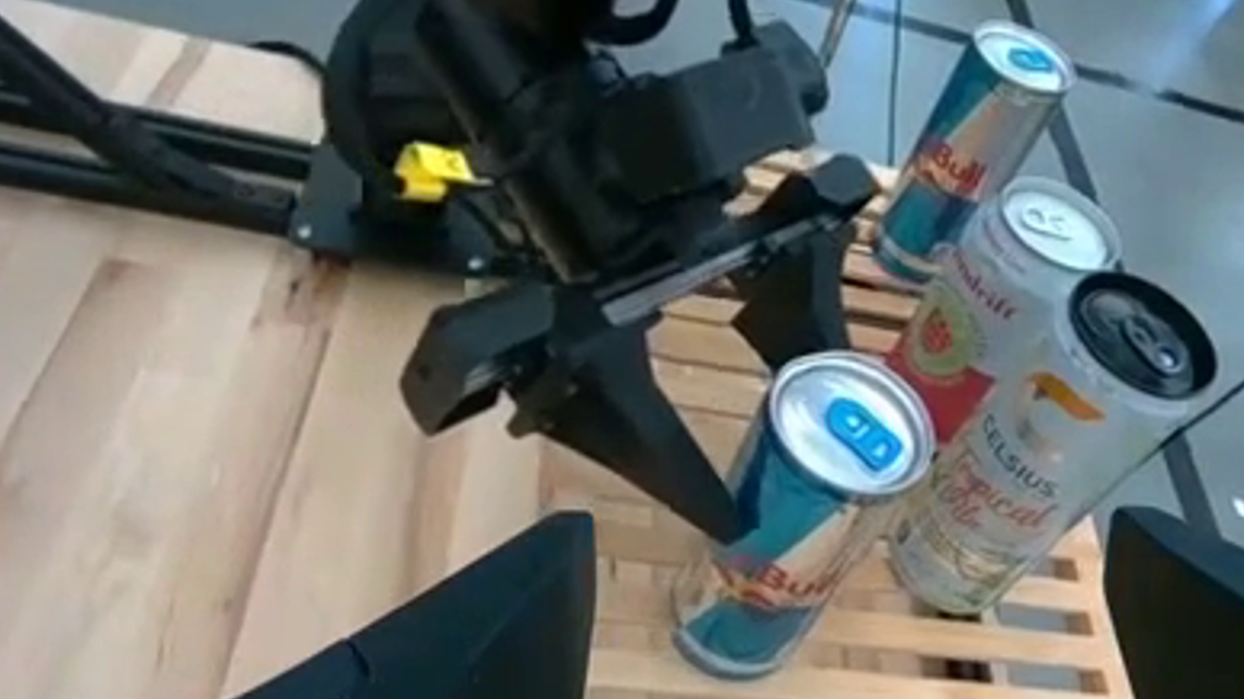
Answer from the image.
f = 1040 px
**Question:** What does the white can at <1075, 415> measure across?
**Answer:** approximately 2.0 inches

**Question:** Depth reading at the white can at <1075, 415>?
**Answer:** approximately 13.4 inches

